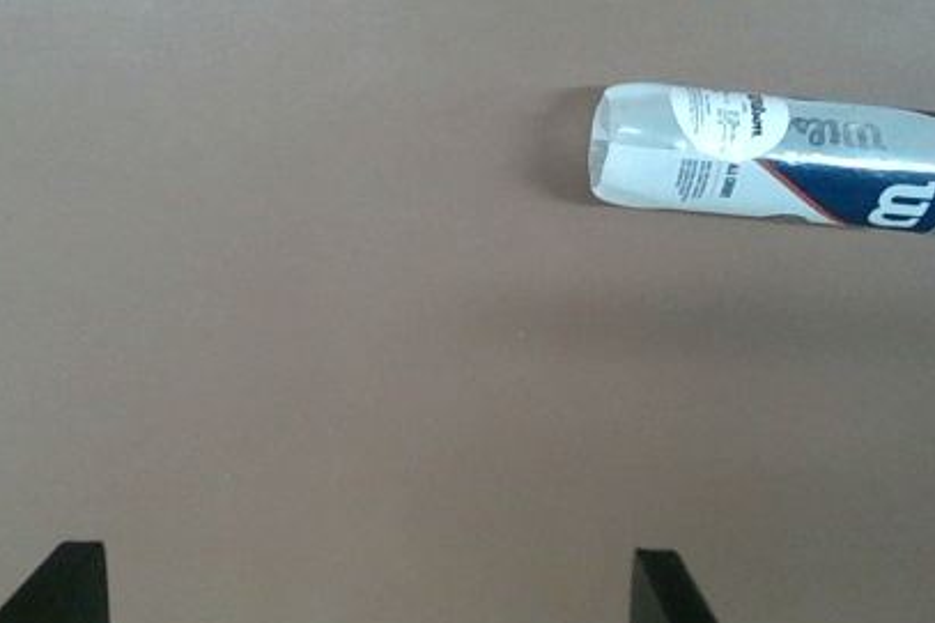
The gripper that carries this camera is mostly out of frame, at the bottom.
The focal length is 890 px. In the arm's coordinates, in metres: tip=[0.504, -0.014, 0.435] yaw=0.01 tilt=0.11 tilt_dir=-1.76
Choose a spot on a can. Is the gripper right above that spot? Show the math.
Can: at (678, 148)
Going straight down, the gripper lands at: (426, 224)
Offset right in the image: about 0.148 m
Offset up in the image: about 0.054 m
Image right, in the arm's axes = (cos(yaw), sin(yaw)) = (cos(0.01), sin(0.01)) = (1.000, 0.010)
Image up, in the arm's axes = (-sin(yaw), cos(yaw)) = (-0.010, 1.000)
Move = offset right * image right + offset up * image up = 0.148 * (1.000, 0.010) + 0.054 * (-0.010, 1.000) = (0.147, 0.055) m
Goal = tip + move = (0.504, -0.014) + (0.147, 0.055) = (0.651, 0.041) m
Distance to move = sqrt(0.147^2 + 0.055^2) = 0.157 m
Lined up (within 0.02 m)? 0.157 >= 0.02, so no
